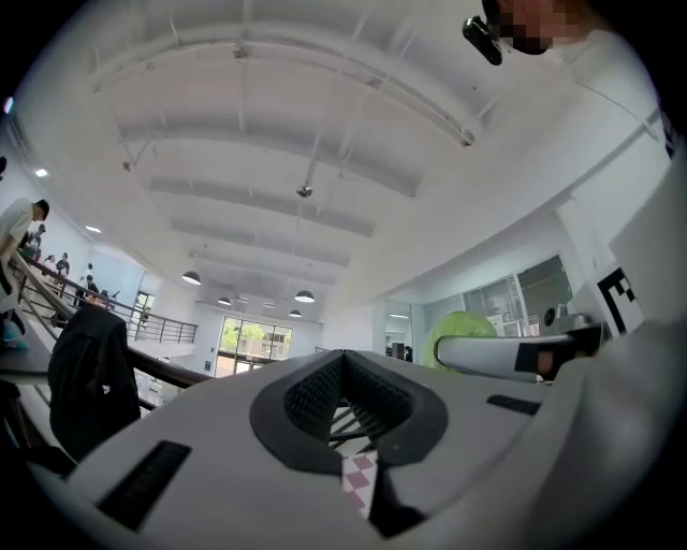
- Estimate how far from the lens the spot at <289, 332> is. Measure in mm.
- Depth: 5891 mm.
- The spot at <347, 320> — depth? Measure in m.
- 4.448 m.
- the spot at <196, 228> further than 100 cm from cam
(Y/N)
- Y
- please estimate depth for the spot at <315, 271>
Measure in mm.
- About 5126 mm from the camera.
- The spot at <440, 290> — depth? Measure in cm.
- Close to 334.5 cm.
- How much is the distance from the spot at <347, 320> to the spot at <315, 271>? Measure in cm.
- About 185.5 cm apart.
